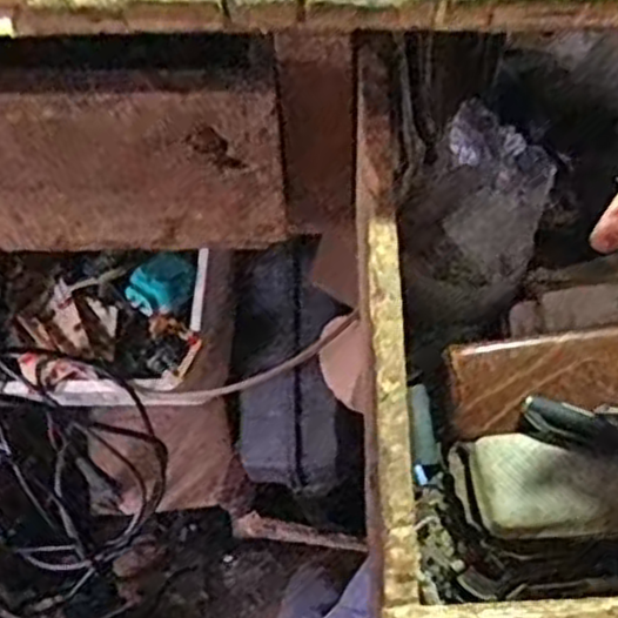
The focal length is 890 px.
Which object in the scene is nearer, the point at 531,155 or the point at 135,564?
the point at 531,155

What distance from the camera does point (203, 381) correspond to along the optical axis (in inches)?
33.23

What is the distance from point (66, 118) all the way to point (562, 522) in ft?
1.032

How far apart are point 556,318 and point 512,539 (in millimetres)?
127

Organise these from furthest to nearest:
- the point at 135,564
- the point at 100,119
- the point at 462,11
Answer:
the point at 135,564, the point at 100,119, the point at 462,11

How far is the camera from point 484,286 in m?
0.474

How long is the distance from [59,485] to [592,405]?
24.24 inches

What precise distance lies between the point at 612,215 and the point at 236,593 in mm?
791

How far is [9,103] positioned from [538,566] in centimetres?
35.0

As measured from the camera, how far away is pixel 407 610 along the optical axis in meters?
0.350

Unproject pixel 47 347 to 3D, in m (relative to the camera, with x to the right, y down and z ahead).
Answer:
(-0.253, 0.039, 0.871)

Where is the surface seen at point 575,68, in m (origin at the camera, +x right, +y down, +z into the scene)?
(0.143, -0.127, 0.484)

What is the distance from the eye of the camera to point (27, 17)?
1.263 feet

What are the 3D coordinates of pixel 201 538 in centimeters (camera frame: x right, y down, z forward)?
(-12.5, 26.9, 102.1)

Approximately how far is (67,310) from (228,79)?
0.478 m

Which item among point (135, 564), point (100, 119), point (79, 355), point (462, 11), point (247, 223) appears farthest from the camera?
point (135, 564)

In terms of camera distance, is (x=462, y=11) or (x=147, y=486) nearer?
(x=462, y=11)

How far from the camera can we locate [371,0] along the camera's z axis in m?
0.375

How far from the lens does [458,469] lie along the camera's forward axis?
44.6 cm

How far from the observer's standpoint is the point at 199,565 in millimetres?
1020

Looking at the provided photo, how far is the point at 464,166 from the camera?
45.9cm

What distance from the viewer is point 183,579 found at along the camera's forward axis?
3.334 ft

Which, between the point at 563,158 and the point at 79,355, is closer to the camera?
the point at 563,158
